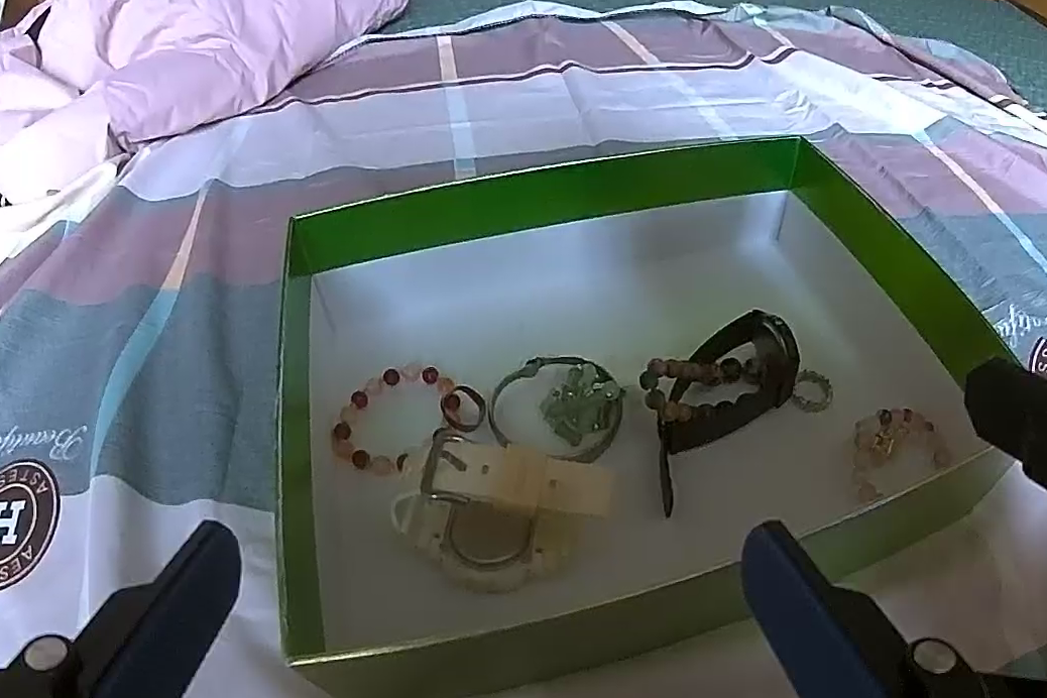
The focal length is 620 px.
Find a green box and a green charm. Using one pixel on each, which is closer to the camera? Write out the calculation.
Green box: pixel (451, 667), depth: about 15.5 cm
Green charm: pixel (580, 406), depth: about 26.6 cm
Depths: 15.5 < 26.6
Closer to the camera: green box
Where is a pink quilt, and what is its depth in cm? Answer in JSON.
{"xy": [183, 29], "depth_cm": 48.7}
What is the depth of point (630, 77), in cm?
51.7
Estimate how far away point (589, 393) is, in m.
0.270
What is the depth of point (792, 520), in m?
0.220
